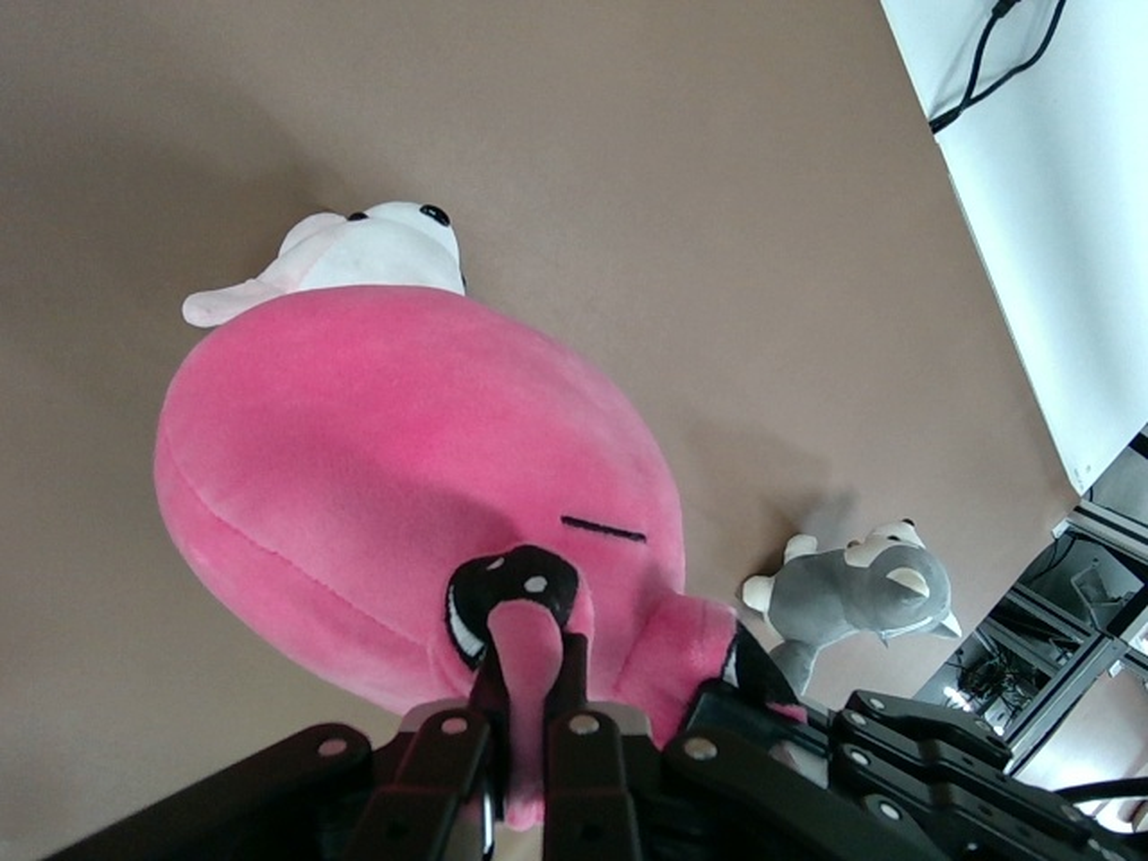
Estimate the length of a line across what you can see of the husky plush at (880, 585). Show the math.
Actual span ≈ 18.5 cm
Edges: (772, 623), (940, 565)
Span in the image = √((940 - 772)² + (623 - 565)²) = 178 px
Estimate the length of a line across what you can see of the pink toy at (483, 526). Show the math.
Actual span ≈ 12.8 cm
Edges: (271, 642), (650, 435)
Span in the image = √((650 - 271)² + (642 - 435)²) = 432 px
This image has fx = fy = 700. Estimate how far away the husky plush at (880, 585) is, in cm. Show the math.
Depth = focal length × actual span / span in the image = 700 × 18.5 / 178 = 72.8 cm
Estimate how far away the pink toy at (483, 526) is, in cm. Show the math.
Depth = focal length × actual span / span in the image = 700 × 12.8 / 432 = 20.7 cm
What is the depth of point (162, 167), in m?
0.397
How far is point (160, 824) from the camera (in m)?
0.094
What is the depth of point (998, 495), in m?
0.969
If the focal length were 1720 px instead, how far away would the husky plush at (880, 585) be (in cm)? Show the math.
Depth = focal length × actual span / span in the image = 1720 × 18.5 / 178 = 178.8 cm
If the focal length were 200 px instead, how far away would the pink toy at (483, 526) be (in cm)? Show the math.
Depth = focal length × actual span / span in the image = 200 × 12.8 / 432 = 5.9 cm
